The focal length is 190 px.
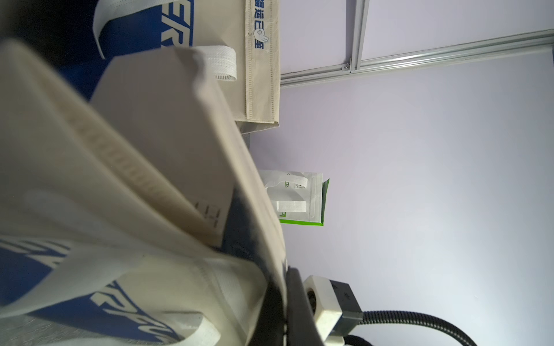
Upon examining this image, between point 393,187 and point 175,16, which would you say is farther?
point 393,187

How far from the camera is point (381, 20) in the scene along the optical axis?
53.3 cm

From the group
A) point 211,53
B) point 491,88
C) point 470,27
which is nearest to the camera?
point 211,53

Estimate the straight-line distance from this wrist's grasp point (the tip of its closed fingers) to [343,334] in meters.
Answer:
0.076

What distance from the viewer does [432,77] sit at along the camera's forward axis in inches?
25.34

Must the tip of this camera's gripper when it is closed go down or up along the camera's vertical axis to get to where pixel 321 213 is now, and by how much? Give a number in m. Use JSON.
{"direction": "down", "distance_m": 0.046}

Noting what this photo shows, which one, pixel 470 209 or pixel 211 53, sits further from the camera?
pixel 470 209

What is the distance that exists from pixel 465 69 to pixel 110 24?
35.04 inches

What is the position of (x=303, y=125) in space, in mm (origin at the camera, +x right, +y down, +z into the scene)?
(92, -164, 751)

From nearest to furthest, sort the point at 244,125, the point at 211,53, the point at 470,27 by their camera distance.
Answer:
the point at 211,53 < the point at 244,125 < the point at 470,27

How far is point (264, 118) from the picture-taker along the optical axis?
19.7 centimetres

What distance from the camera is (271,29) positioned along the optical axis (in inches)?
8.08

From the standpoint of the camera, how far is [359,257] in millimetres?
650

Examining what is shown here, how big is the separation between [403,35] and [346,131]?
11.89 inches

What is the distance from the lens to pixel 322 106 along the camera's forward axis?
0.737 m

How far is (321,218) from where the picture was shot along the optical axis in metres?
0.469

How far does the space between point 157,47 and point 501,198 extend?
0.871 m

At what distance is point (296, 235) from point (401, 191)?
37.8 centimetres

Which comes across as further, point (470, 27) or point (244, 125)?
point (470, 27)

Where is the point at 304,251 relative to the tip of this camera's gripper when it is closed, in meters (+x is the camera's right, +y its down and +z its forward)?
(0.092, 0.223, 0.606)

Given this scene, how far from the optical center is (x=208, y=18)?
198 millimetres

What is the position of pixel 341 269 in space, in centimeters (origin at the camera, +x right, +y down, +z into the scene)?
(21.1, 31.7, 66.4)

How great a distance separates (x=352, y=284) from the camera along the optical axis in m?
0.648

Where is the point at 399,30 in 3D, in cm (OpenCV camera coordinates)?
(34.7, -38.0, 56.3)

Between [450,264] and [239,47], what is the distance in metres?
0.771

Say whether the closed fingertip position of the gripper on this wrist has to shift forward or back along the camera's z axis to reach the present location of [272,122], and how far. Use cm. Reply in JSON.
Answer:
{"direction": "forward", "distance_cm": 10.4}

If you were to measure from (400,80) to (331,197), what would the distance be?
1.465 feet
